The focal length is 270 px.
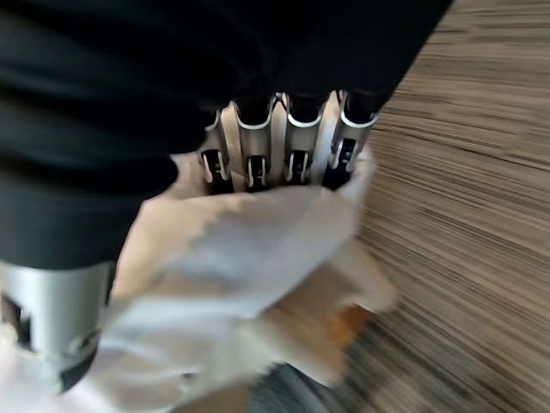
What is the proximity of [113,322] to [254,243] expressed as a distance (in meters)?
0.061

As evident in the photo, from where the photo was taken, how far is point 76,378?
9.6cm

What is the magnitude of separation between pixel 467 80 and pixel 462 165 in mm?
150

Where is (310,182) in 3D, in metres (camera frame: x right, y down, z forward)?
(0.024, -0.018, 0.133)

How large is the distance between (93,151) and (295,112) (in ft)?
0.236

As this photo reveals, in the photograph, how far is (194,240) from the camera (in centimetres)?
10.9

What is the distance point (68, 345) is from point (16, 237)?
4.3cm

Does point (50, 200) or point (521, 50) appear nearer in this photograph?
point (50, 200)

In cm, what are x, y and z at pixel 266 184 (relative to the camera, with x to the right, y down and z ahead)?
(0.2, -1.8, 13.7)

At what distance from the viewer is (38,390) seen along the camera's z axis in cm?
9.8

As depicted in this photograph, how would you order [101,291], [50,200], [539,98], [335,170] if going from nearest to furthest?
[50,200], [101,291], [335,170], [539,98]

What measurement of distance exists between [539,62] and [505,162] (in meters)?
0.153

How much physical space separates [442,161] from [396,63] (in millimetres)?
519

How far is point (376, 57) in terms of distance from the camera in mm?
63

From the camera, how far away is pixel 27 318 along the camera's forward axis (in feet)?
0.261

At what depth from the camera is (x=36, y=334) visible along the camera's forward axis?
8.2cm

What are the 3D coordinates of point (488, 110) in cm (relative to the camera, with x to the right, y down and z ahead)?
(36.9, -17.8, 44.1)

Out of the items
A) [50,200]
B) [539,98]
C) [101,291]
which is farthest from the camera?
[539,98]

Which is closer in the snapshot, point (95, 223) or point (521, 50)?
point (95, 223)

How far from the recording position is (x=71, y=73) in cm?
4.4

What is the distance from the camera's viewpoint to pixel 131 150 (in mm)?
58

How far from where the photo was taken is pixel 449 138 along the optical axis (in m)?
0.483

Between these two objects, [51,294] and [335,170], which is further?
[335,170]
